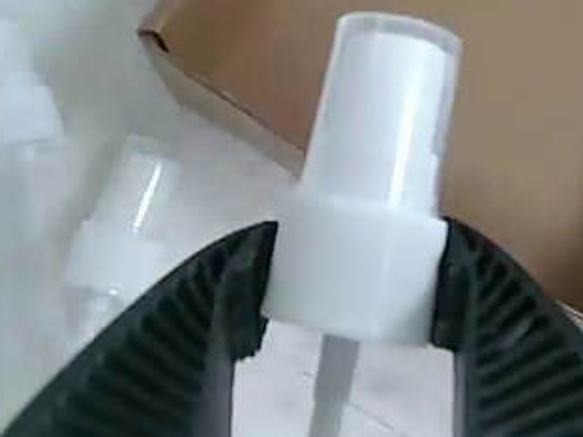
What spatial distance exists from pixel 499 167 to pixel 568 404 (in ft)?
0.470

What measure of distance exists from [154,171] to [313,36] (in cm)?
5.9

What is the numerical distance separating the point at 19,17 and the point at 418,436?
0.159 metres

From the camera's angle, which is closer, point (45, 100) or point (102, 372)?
point (102, 372)

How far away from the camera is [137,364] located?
0.351ft

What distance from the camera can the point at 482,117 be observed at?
23.4 cm

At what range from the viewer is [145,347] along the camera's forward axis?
0.360ft

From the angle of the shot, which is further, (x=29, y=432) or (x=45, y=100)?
(x=45, y=100)

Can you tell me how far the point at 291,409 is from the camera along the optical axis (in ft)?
0.729

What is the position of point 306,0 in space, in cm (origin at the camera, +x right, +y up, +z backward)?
(0.4, 6.3, -24.4)

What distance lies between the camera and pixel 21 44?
9.64 inches

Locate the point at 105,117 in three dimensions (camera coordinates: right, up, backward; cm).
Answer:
(-5.1, 2.8, -24.1)

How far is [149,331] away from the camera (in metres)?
0.113

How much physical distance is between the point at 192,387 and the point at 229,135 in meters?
0.143

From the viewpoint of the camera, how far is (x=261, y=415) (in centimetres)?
22.2

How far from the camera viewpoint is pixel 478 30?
9.39 inches

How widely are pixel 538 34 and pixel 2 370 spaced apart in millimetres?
171

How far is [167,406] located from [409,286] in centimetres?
4.4

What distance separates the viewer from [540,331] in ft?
0.352

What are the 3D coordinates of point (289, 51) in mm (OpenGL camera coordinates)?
(-1, 48, -241)
